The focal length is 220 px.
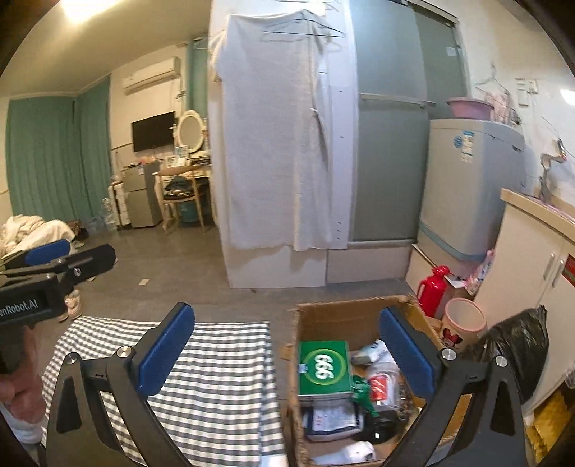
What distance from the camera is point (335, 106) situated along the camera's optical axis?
3.200ft

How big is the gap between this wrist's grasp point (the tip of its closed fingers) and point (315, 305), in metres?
0.248

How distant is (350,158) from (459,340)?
3.500 feet

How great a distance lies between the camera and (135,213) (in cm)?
242.0

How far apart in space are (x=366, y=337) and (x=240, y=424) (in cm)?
29.2

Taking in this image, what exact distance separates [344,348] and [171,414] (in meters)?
0.311

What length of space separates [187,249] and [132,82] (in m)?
2.510

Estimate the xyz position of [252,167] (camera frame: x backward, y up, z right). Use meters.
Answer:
(-1.038, 0.362, -0.168)

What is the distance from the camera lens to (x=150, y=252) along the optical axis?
1.897 m

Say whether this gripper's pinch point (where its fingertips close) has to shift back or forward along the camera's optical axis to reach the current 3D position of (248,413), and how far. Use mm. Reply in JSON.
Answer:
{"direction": "forward", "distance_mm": 136}

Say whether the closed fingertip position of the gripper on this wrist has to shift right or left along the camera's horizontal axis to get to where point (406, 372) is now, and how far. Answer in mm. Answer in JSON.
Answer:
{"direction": "right", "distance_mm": 51}

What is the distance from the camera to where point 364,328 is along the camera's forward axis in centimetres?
39.2

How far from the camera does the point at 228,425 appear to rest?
24.5cm

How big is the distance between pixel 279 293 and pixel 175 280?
78.7 cm

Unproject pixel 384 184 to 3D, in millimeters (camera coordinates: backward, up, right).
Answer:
(-1170, 330, 562)

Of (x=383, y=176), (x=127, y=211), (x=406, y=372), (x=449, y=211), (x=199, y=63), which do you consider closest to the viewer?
(x=406, y=372)

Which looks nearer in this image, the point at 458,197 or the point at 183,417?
the point at 183,417

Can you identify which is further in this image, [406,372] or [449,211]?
[449,211]

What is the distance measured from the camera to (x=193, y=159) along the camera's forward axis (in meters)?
2.279

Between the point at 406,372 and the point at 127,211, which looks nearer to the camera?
the point at 406,372

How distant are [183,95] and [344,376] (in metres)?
3.099

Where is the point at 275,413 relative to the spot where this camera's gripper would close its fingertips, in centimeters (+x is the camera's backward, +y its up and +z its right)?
(-13.9, -22.9, -2.0)

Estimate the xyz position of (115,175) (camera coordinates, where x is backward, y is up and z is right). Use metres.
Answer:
(-2.378, 0.942, -2.462)

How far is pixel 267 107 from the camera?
92.1cm

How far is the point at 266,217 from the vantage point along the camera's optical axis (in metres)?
1.157

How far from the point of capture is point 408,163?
3.630ft

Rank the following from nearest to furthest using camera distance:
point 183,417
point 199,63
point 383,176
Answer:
point 183,417, point 383,176, point 199,63
